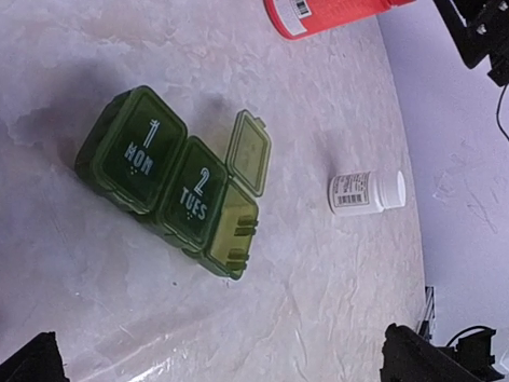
[request] Would the left-right distance between the small white bottle at (371, 192) and the lid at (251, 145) start shrinking if the small white bottle at (371, 192) rolled toward the left of the picture?
[reply] Yes.
[request] If someone looked at this image through the back of the sheet, on which side of the small white bottle at (371, 192) would they see the lid, left or right?
[reply] Right.
